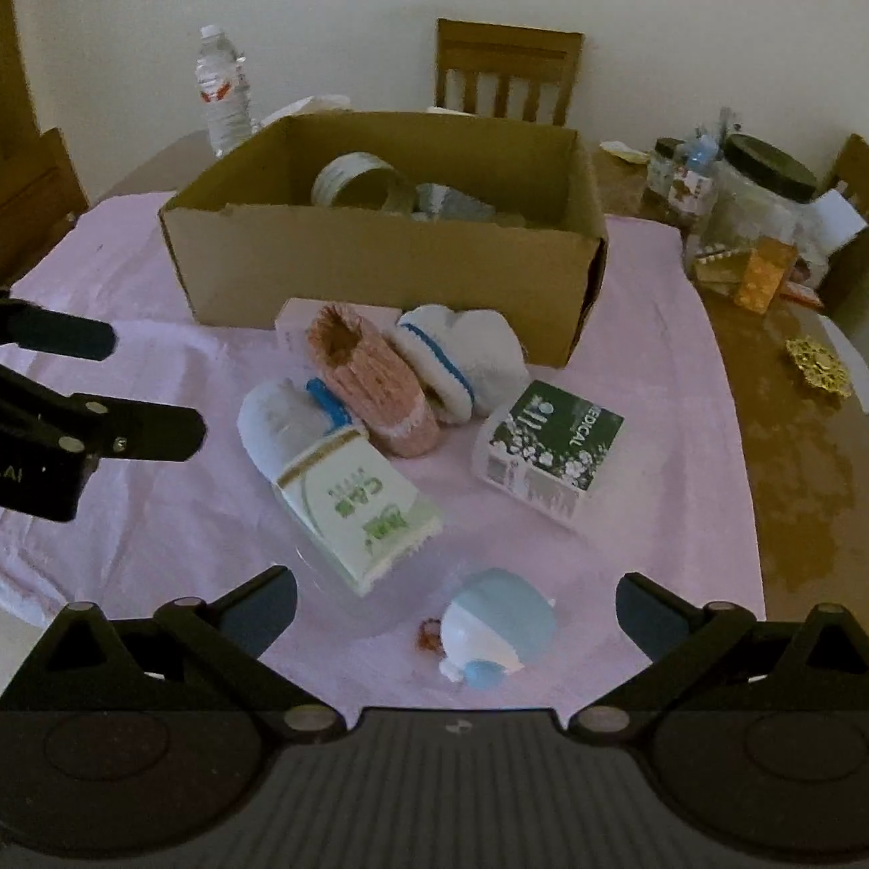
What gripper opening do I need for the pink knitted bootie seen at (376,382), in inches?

About 1.5in

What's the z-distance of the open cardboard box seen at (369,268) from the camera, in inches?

About 11.0in

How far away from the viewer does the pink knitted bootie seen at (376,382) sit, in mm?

About 226mm

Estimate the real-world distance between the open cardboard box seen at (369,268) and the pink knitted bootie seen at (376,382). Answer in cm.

About 9.5cm

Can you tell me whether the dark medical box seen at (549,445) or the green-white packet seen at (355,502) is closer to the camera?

The green-white packet

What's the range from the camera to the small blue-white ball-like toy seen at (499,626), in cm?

About 18.8cm

